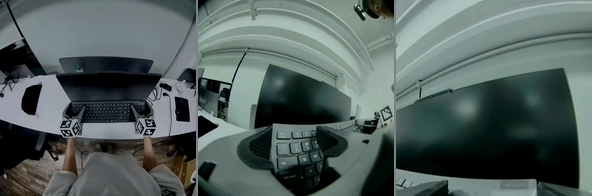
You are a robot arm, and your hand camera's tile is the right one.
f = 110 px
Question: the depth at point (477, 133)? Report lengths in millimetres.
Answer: About 183 mm from the camera.

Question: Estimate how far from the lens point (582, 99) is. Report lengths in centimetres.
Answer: About 65.4 cm from the camera.

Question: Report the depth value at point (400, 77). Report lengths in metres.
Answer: About 1.160 m.

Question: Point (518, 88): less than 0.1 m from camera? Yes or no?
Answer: No.

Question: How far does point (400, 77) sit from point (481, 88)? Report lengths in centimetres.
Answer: Best guess: 147.0 cm.

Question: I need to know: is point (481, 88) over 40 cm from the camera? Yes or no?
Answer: No.

